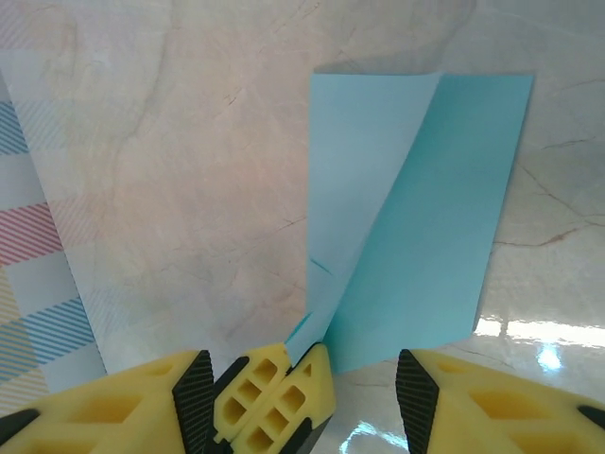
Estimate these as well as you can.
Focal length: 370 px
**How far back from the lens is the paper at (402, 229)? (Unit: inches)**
6.5 inches.

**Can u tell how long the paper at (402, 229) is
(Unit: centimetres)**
I'd say 13.0 centimetres.

